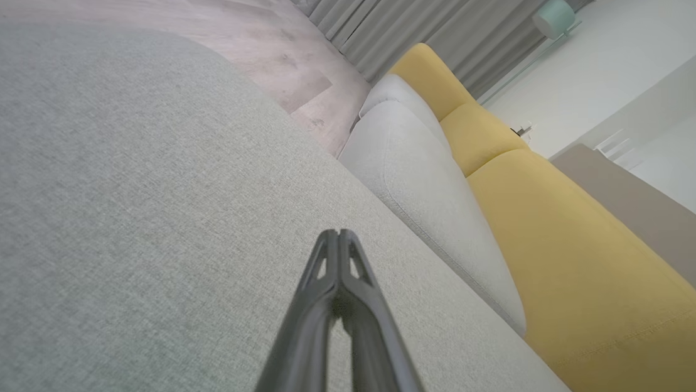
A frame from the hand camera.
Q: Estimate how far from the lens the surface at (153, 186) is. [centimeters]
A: 17.3 cm.
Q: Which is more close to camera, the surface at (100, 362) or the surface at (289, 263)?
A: The surface at (100, 362).
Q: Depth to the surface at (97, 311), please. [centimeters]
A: 11.6 cm.
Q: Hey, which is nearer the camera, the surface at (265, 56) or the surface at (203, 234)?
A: The surface at (203, 234).
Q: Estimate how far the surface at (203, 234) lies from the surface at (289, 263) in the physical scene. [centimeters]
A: 6.1 cm.
